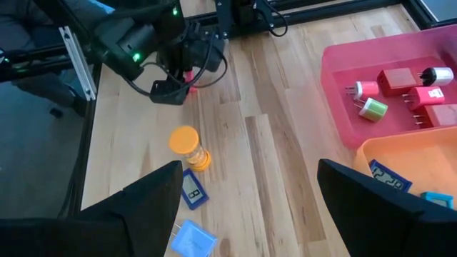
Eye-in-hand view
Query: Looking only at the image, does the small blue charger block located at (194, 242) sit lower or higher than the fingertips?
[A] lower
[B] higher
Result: [A]
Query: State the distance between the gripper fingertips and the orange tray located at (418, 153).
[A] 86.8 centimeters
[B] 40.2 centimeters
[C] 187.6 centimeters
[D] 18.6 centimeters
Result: [B]
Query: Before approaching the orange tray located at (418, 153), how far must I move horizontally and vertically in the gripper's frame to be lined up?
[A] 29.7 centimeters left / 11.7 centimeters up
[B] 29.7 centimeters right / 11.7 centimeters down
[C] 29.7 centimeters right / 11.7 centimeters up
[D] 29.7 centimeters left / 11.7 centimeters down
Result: [B]
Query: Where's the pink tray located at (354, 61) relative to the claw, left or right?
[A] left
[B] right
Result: [B]
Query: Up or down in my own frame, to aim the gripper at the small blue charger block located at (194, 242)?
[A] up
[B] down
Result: [B]
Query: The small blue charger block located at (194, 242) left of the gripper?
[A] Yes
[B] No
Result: [A]
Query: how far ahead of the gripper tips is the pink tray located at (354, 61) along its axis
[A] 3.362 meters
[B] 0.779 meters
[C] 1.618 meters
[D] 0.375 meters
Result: [D]
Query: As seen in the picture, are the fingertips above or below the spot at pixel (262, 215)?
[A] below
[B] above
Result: [B]
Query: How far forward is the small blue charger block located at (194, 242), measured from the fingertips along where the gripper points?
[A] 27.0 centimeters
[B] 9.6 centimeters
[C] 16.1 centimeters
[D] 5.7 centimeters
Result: [C]
